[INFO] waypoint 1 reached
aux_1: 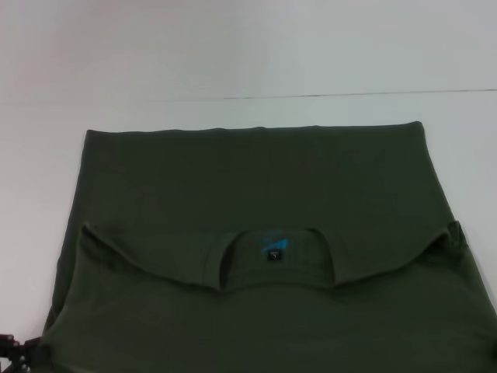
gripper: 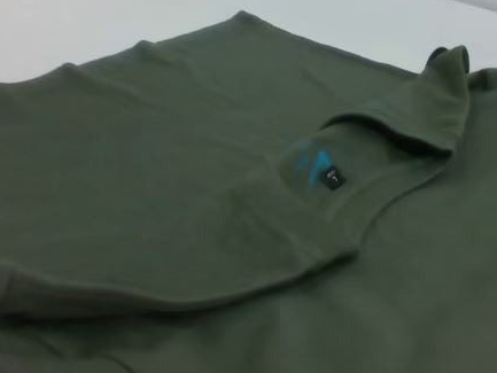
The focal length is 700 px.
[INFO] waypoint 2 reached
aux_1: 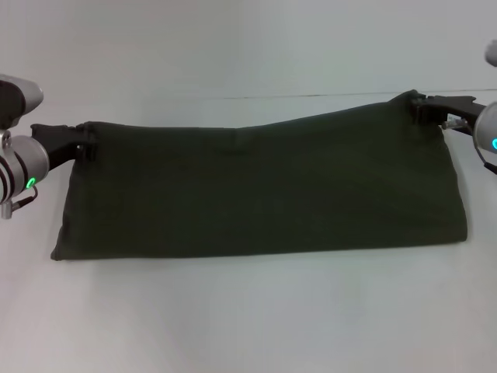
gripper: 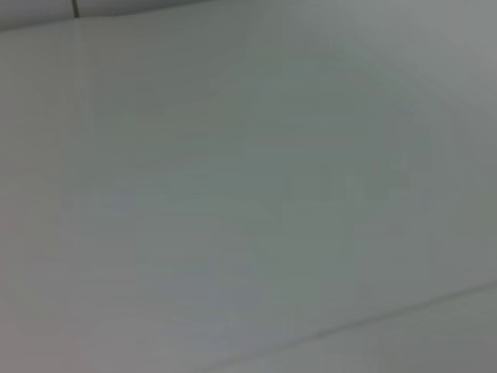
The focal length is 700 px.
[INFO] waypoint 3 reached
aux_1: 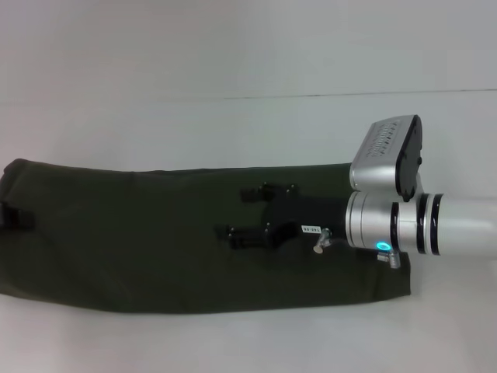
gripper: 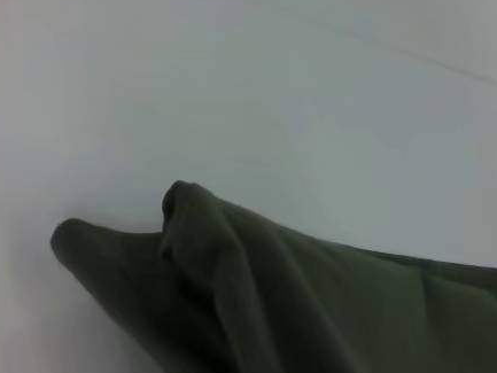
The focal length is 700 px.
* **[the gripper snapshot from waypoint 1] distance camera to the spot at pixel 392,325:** 33 centimetres
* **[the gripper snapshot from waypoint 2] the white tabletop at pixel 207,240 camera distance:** 39 centimetres
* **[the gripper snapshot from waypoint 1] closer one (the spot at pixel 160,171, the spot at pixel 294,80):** the spot at pixel 160,171
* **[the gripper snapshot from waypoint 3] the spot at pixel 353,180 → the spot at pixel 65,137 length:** 15 centimetres
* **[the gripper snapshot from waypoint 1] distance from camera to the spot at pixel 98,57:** 56 centimetres
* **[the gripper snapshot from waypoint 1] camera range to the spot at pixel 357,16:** 78 centimetres
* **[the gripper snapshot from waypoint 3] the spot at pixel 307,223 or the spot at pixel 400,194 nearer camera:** the spot at pixel 307,223
